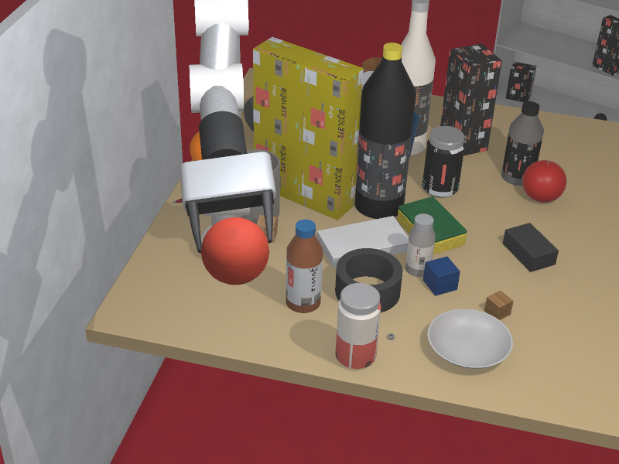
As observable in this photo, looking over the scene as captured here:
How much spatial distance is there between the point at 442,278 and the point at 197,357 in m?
0.40

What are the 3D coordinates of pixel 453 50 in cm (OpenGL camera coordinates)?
(26.4, 33.3, -183.7)

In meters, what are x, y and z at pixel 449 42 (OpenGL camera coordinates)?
(0.551, 0.745, -3.924)

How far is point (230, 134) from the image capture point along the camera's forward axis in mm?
1283

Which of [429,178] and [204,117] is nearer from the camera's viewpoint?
[204,117]

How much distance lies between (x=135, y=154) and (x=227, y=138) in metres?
0.84

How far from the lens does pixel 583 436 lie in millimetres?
1389

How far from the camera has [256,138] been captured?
5.759ft

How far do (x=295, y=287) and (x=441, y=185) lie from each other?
40.1cm

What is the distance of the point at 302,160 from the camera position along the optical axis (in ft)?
5.63

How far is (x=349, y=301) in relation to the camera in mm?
1393

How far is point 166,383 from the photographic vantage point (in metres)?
2.45

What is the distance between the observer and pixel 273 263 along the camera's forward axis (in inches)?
64.79

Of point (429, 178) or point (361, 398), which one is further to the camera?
point (361, 398)

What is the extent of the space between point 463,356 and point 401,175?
0.37 meters

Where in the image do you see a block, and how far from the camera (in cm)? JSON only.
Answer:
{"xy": [530, 247], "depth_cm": 164.5}

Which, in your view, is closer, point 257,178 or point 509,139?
point 257,178

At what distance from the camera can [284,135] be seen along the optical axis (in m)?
1.71
